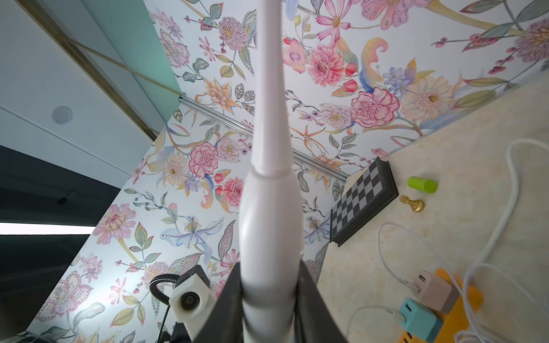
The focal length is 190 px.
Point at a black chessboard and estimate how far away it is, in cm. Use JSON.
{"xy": [370, 194], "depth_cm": 60.3}
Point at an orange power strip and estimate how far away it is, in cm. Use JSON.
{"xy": [454, 320], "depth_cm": 28.4}
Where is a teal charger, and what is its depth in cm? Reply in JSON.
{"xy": [422, 324], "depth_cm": 29.0}
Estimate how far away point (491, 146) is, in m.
0.353
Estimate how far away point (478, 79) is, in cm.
39.9
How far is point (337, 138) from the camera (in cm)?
75.7
